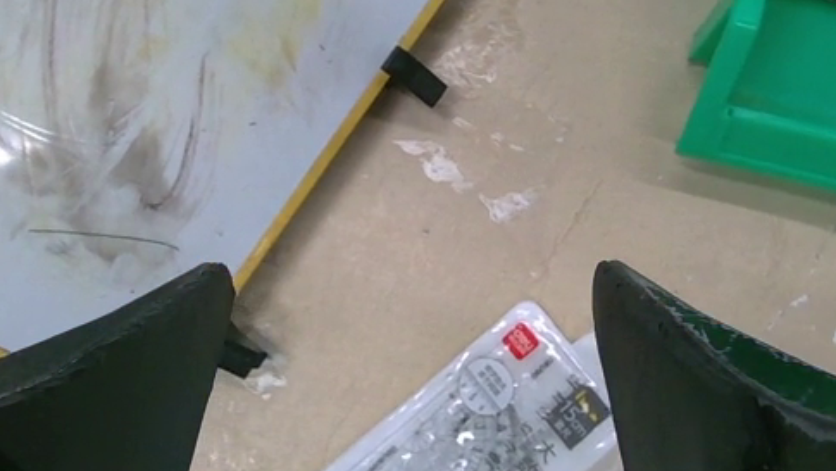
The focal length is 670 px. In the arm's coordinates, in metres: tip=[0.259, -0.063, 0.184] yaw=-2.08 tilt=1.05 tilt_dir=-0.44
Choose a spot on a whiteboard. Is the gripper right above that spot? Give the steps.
Whiteboard: pixel (93, 4)
Spot straight below the gripper: (463, 294)
Gap right in the image ≈ -0.136 m
Gap up in the image ≈ 0.106 m
Image right, in the arm's axes = (cos(yaw), sin(yaw)) = (cos(-2.08), sin(-2.08)) = (-0.487, -0.873)
Image up, in the arm's axes = (-sin(yaw), cos(yaw)) = (0.873, -0.487)
Move = gap right × image right + gap up × image up = -0.136 × (-0.487, -0.873) + 0.106 × (0.873, -0.487) = (0.159, 0.067) m
New position = tip + move = (0.259, -0.063) + (0.159, 0.067) = (0.418, 0.004) m
Length of the move = √(0.159² + 0.067²) = 0.173 m
Lined up (within 0.02 m)? 0.173 ≥ 0.02, so no
